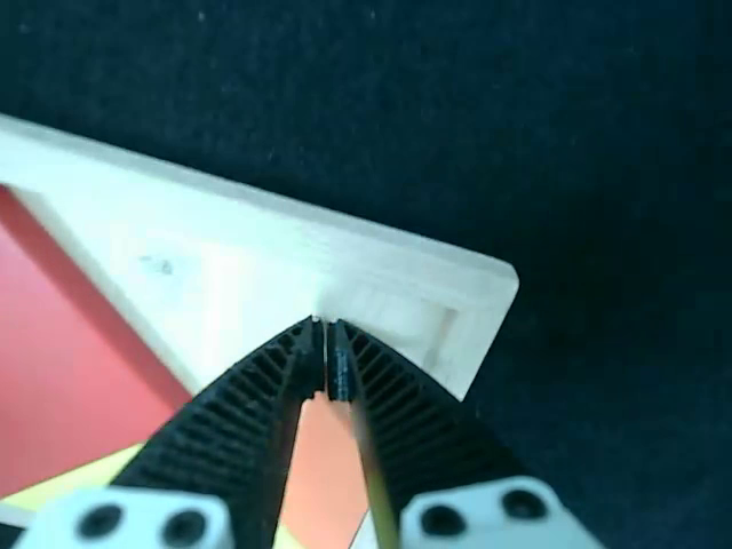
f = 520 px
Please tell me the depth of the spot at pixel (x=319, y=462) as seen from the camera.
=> 13.6 centimetres.
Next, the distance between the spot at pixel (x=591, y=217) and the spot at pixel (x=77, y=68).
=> 10.7 centimetres.
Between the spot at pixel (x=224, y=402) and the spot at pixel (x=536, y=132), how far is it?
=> 8.0 centimetres.
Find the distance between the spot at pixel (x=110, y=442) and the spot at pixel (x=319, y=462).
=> 5.3 centimetres.
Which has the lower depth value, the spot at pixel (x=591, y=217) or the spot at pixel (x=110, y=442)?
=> The spot at pixel (x=591, y=217).
